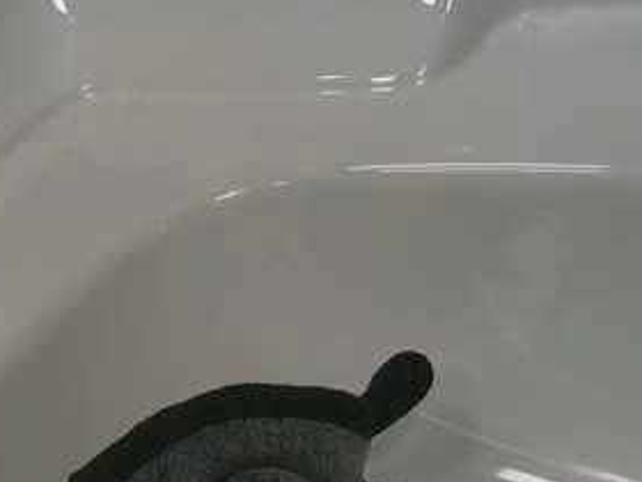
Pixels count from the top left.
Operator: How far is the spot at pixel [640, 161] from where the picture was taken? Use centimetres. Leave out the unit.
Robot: 27.4
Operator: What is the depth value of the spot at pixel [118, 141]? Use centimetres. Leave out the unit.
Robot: 35.4
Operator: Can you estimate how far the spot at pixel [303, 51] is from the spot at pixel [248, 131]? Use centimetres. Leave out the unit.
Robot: 3.4
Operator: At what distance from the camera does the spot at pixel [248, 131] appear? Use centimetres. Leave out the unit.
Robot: 33.1
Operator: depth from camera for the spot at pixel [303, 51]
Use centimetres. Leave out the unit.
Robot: 33.3
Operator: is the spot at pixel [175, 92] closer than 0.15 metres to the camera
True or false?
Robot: False
